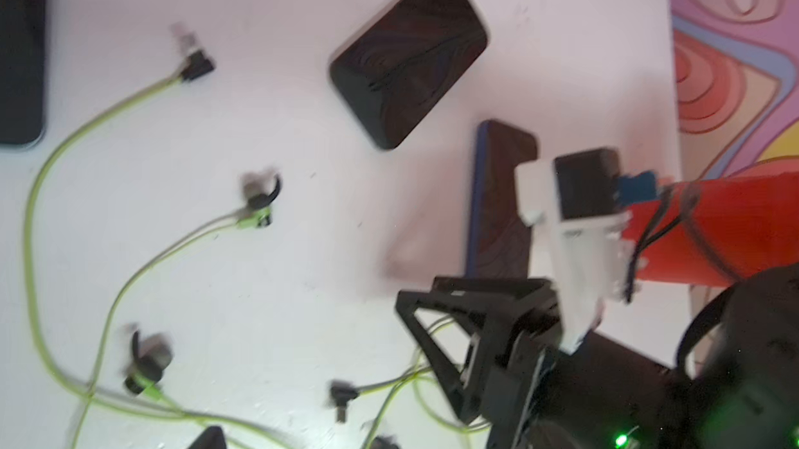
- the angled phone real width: 7.4 centimeters
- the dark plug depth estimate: 24.1 centimeters
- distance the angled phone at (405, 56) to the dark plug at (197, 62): 15.0 centimeters
